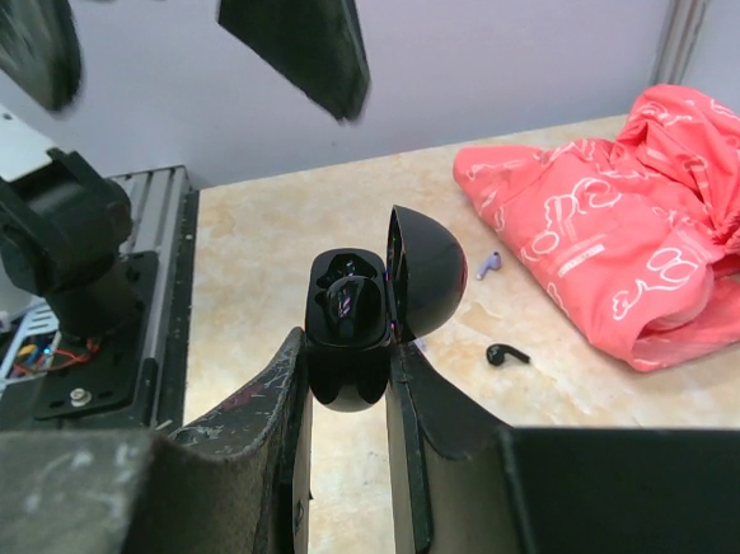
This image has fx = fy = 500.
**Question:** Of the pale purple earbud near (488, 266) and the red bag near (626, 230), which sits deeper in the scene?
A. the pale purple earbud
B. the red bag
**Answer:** A. the pale purple earbud

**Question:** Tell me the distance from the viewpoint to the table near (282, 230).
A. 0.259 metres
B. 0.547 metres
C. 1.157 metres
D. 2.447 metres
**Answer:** B. 0.547 metres

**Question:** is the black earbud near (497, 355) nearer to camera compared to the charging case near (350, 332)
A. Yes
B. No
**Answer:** B. No

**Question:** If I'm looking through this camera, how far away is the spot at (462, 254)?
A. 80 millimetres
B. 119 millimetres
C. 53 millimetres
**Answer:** B. 119 millimetres

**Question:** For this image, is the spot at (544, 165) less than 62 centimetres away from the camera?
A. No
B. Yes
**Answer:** B. Yes

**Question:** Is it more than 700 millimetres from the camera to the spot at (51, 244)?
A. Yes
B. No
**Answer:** B. No

